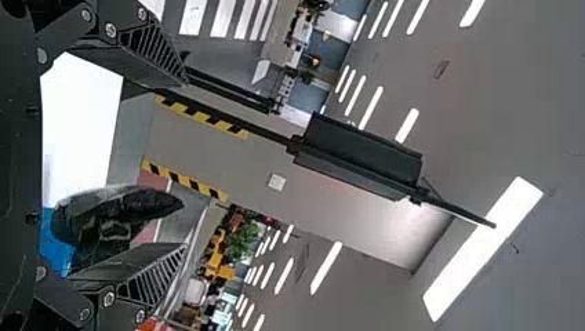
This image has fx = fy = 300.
Question: Give me the direct distance from the surface at (200, 17) to the surface at (286, 204). In m, please.
Answer: 1.69

Question: Which is closer to the camera if you compare the surface at (451, 65) and the surface at (297, 95)?
Answer: surface at (451, 65)

Question: If I drew a straight line from the surface at (323, 51) to the surface at (407, 221), how long would it be, in m?
Answer: 8.28

